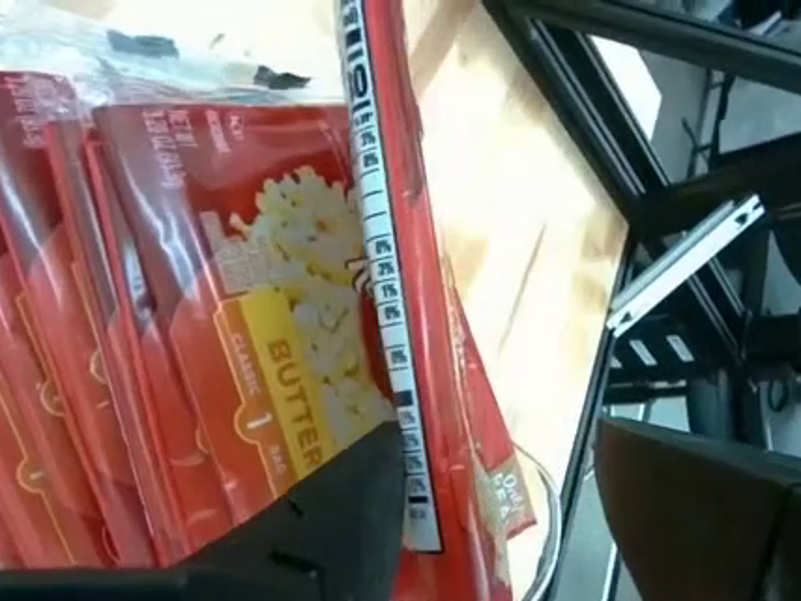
What's the distance from the claw tips to the packet at pixel (2, 96)? Answer in a sentence. -> Measured from the fingertips, the packet at pixel (2, 96) is 144 millimeters away.
